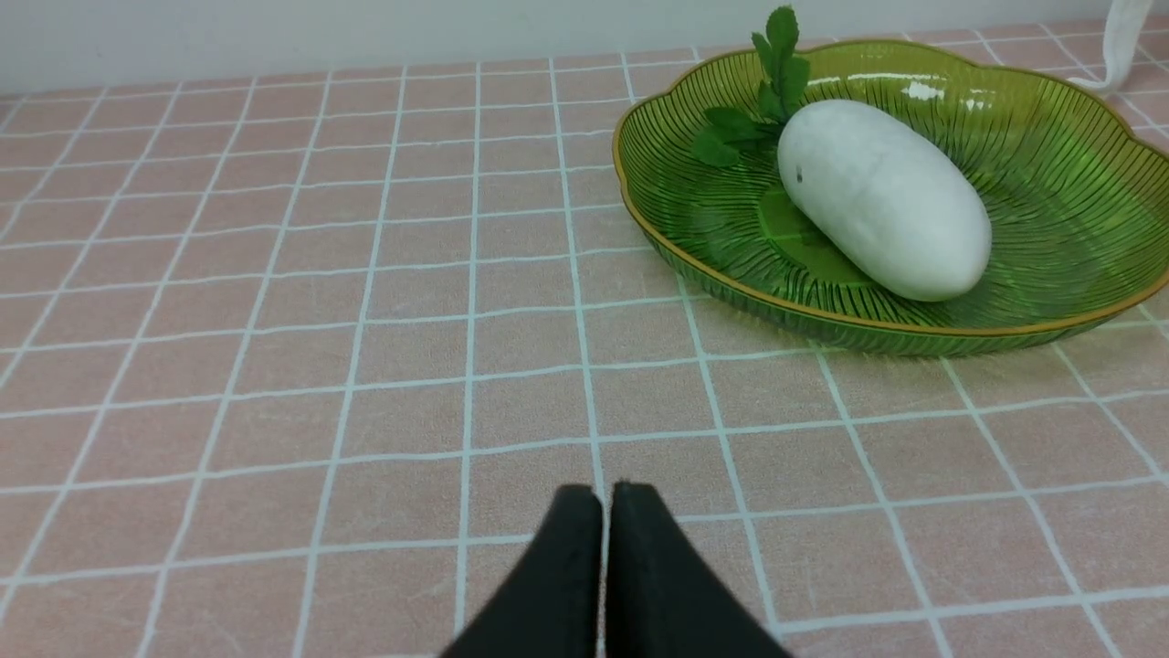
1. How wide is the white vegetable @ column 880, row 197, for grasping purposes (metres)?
Somewhere near 0.059 m.
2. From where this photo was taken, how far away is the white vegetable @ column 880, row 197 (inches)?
About 13.6 in.
